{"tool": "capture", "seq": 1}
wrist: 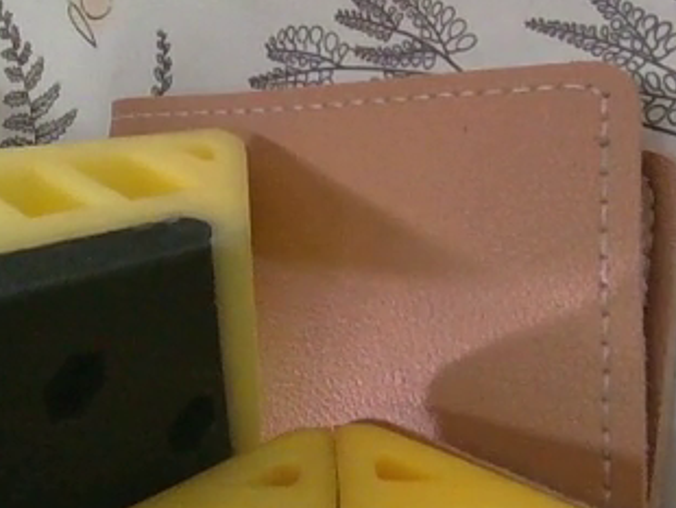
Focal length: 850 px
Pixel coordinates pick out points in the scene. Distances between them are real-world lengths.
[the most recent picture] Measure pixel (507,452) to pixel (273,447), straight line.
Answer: 0.028 metres
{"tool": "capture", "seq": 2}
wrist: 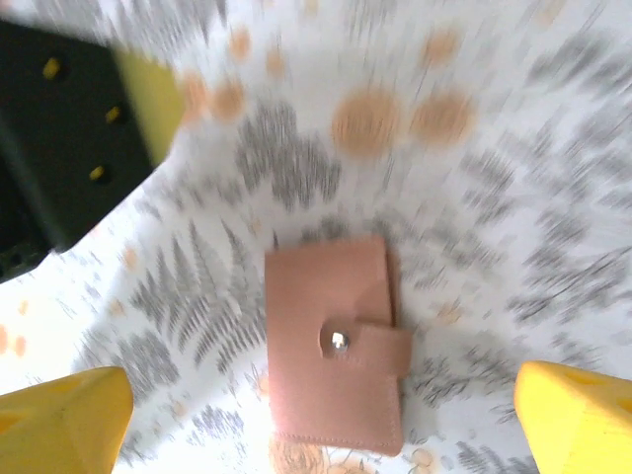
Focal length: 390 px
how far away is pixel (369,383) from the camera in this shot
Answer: 0.189 metres
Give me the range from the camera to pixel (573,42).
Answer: 0.169 metres
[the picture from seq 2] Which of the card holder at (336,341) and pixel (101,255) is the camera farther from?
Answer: pixel (101,255)
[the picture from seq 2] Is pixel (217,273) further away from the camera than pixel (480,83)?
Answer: yes
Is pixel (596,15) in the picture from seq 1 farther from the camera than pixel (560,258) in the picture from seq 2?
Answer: no
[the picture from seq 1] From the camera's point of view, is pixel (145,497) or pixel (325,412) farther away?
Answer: pixel (325,412)
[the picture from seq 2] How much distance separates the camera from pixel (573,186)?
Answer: 0.166 metres
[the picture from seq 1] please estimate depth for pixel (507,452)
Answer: 0.099 metres
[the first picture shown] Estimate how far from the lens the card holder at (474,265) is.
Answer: 0.099 metres
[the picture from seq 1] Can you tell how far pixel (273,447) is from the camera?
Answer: 0.088 metres
